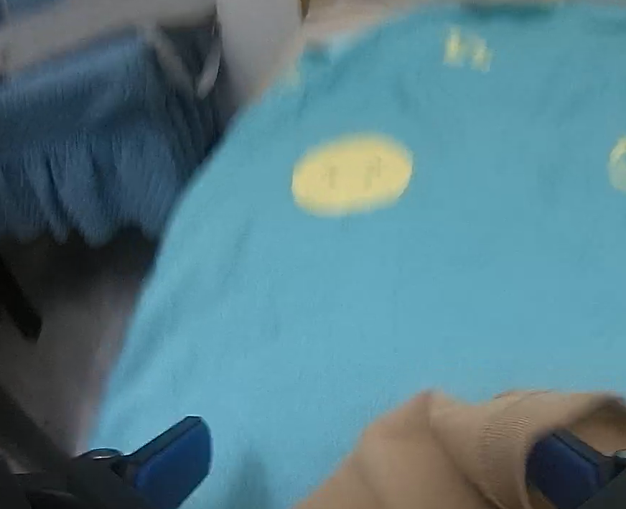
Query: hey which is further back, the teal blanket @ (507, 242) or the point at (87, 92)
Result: the point at (87, 92)
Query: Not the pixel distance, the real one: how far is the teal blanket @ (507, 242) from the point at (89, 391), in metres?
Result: 0.637 metres
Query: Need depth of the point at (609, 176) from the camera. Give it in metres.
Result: 0.236 metres
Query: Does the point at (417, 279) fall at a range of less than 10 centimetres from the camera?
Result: no
